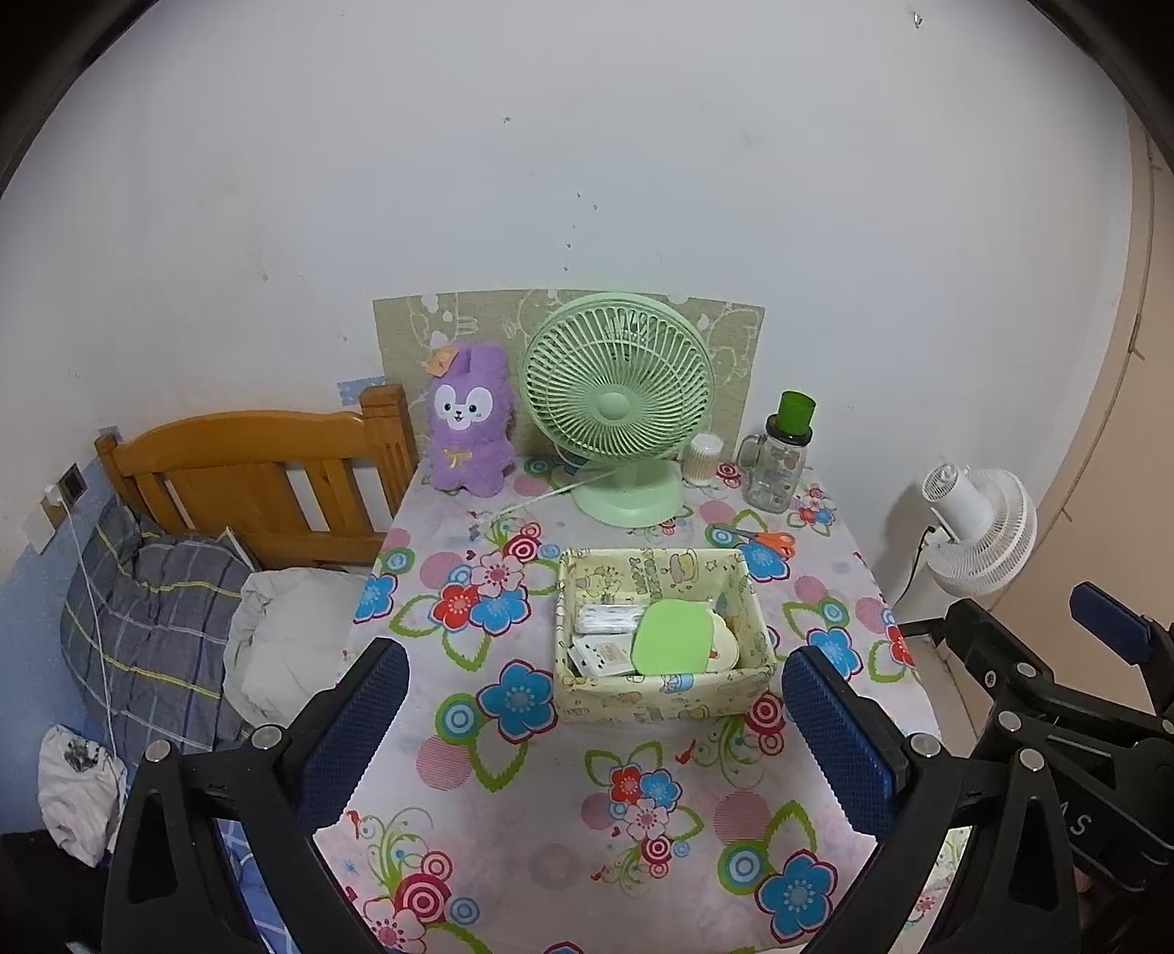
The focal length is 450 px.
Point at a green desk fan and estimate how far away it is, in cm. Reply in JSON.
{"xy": [617, 376], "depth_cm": 44.6}
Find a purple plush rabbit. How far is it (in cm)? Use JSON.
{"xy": [470, 398], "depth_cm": 61.4}
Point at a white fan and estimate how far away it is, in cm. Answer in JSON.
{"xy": [972, 548], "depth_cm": 65.5}
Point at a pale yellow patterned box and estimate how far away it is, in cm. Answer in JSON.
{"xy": [715, 577], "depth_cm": 48.8}
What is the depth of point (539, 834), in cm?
32.8
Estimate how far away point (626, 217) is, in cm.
51.7
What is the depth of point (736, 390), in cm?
69.9
